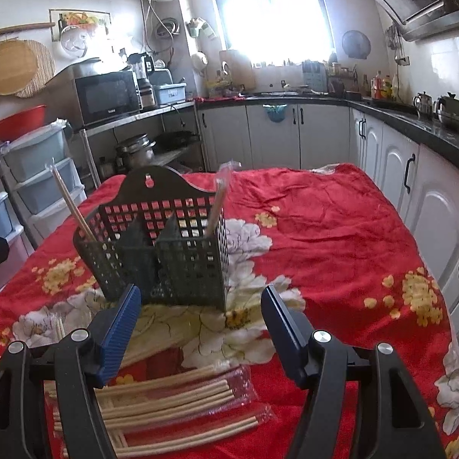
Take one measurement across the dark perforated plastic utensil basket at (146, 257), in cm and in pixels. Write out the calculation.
Actual span ≈ 17.3 cm
Opposite edges: (147, 303), (158, 166)
Apparent span = √((158 − 147)² + (303 − 166)²) = 137 px
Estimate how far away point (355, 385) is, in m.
0.146
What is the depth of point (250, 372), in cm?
19.7
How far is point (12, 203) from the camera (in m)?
0.756
